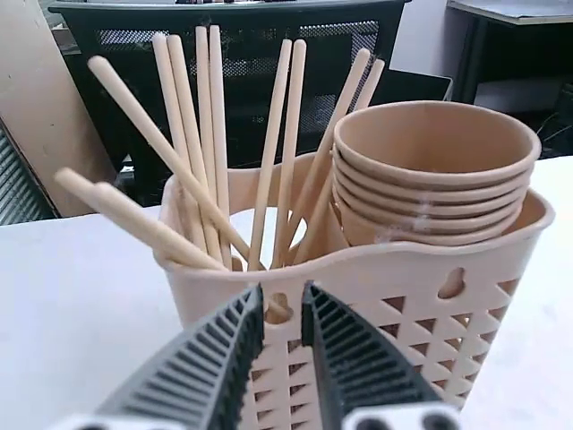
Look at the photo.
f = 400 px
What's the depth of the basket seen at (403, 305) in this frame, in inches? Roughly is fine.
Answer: I'd say 7 inches.
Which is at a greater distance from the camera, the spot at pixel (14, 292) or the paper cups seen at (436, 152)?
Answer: The spot at pixel (14, 292) is farther.
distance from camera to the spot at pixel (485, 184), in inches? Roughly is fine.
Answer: That's 5 inches.
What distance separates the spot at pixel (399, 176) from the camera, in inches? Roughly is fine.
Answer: Its depth is about 5 inches.
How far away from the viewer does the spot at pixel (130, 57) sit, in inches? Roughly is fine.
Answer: The camera is 23 inches from the spot at pixel (130, 57).
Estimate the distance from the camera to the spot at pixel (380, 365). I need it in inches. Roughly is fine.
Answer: Approximately 4 inches.
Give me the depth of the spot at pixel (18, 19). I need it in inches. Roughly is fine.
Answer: It's roughly 40 inches from the lens.
